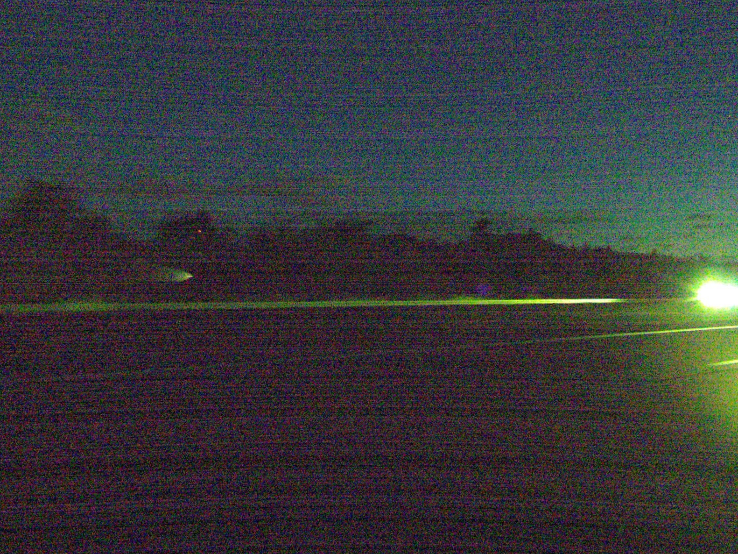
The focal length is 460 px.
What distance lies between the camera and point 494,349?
9979 mm

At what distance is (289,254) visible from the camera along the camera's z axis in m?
33.0

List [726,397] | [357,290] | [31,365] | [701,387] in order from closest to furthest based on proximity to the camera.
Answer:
[726,397] < [701,387] < [31,365] < [357,290]

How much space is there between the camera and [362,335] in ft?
37.3

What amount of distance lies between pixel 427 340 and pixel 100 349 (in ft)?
23.0

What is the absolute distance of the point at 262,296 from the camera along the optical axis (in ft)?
103

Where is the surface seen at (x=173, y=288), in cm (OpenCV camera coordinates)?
(-1225, 73, 2861)

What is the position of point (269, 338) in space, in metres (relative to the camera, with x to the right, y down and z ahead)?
(-2.23, 1.31, 10.20)

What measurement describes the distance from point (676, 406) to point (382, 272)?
114ft

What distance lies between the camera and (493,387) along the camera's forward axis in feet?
21.1

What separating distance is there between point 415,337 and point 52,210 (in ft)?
246

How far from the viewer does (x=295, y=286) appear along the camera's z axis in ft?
112

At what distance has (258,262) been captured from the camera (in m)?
33.6

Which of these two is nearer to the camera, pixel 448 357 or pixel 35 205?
pixel 448 357

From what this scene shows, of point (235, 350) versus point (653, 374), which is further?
point (235, 350)

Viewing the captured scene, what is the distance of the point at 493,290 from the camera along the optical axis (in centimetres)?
4551

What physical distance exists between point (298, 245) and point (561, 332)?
2361 centimetres

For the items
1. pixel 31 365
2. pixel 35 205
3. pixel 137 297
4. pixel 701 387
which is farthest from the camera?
pixel 35 205

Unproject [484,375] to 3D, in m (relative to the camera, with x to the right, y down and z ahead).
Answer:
(1.81, 1.48, 7.20)

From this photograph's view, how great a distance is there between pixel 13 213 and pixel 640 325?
83610mm

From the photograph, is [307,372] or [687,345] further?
[687,345]

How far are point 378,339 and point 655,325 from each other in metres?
11.0

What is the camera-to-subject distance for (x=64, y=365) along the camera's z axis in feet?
24.0
